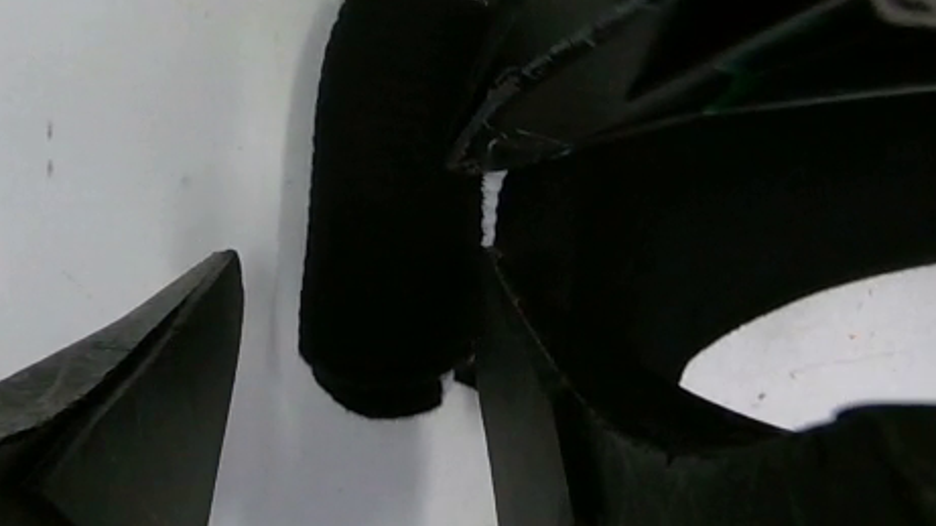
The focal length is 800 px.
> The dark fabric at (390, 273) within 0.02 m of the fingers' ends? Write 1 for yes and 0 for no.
1
